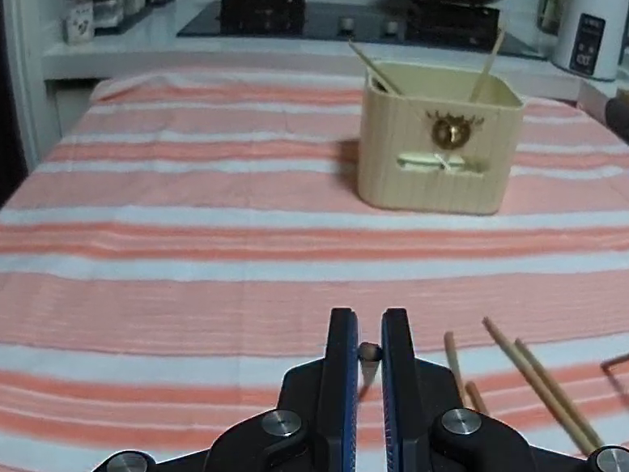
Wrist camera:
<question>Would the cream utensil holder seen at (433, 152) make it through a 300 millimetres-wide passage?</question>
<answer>Yes</answer>
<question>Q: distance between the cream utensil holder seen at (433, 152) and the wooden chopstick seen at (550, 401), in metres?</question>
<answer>0.269</answer>
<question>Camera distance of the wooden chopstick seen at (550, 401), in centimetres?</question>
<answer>31.7</answer>
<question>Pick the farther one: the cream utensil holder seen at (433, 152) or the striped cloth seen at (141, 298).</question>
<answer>cream utensil holder</answer>
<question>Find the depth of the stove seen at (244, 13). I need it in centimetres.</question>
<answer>100.0</answer>
